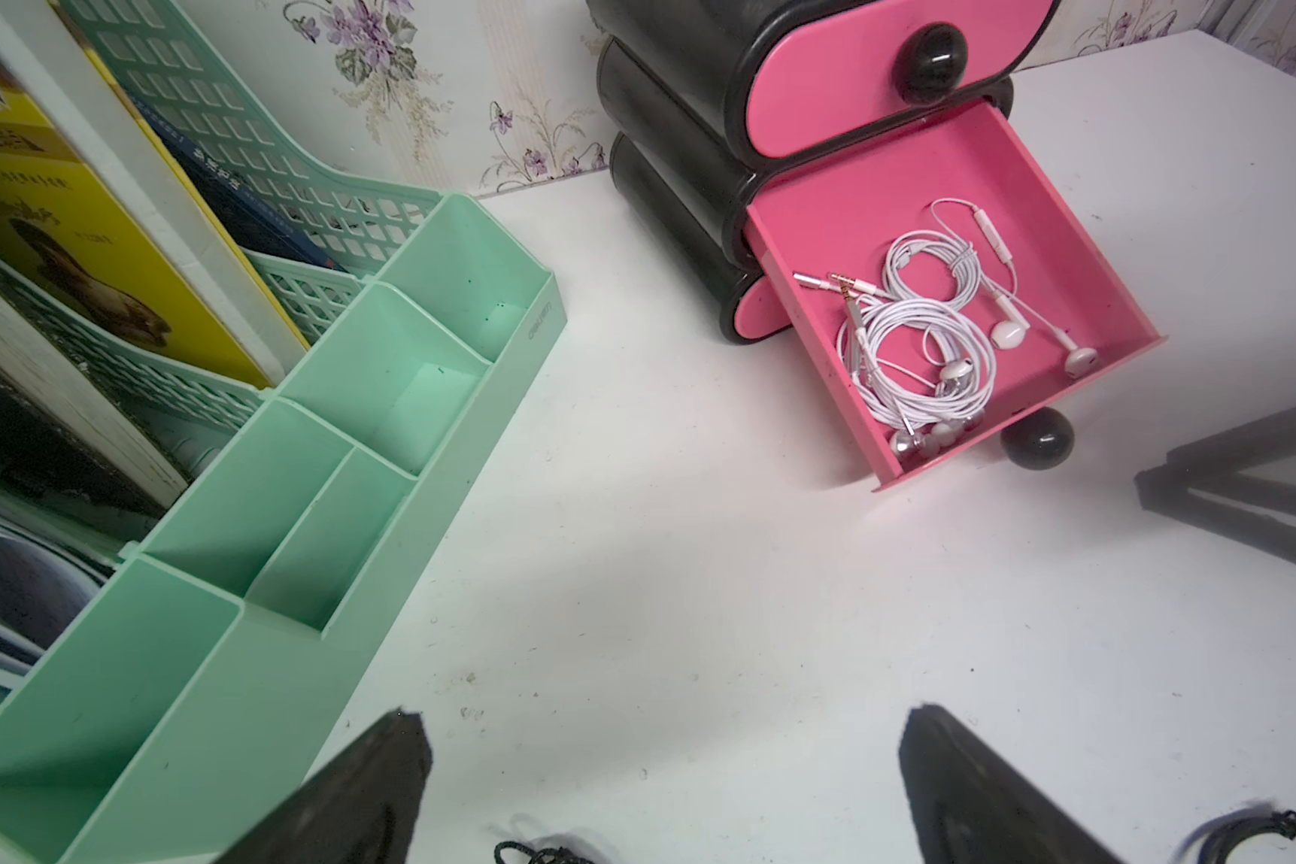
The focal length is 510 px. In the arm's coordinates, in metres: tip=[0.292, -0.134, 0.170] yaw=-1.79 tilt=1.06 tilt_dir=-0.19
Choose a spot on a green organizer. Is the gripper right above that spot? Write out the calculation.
Green organizer: pixel (159, 731)
Spot straight below the gripper: (685, 777)
Gap right in the image ≈ -0.175 m
Gap up in the image ≈ 0.010 m
Image right, in the arm's axes = (cos(yaw), sin(yaw)) = (cos(-1.79), sin(-1.79)) = (-0.217, -0.976)
Image up, in the arm's axes = (-sin(yaw), cos(yaw)) = (0.976, -0.217)
Move = gap right × image right + gap up × image up = -0.175 × (-0.217, -0.976) + 0.010 × (0.976, -0.217) = (0.048, 0.169) m
Goal = tip + move = (0.292, -0.134) + (0.048, 0.169) = (0.340, 0.035) m
Distance to move = √(0.048² + 0.169²) = 0.176 m
Lined up (within 0.02 m)? 0.176 ≥ 0.02, so no
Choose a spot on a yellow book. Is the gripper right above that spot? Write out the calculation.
Yellow book: pixel (80, 261)
Spot straight below the gripper: (685, 777)
Gap right in the image ≈ -0.324 m
Gap up in the image ≈ 0.225 m
Image right, in the arm's axes = (cos(yaw), sin(yaw)) = (cos(-1.79), sin(-1.79)) = (-0.217, -0.976)
Image up, in the arm's axes = (-sin(yaw), cos(yaw)) = (0.976, -0.217)
Move = gap right × image right + gap up × image up = -0.324 × (-0.217, -0.976) + 0.225 × (0.976, -0.217) = (0.290, 0.267) m
Goal = tip + move = (0.292, -0.134) + (0.290, 0.267) = (0.582, 0.133) m
Distance to move = √(0.290² + 0.267²) = 0.394 m
Lined up (within 0.02 m)? 0.394 ≥ 0.02, so no
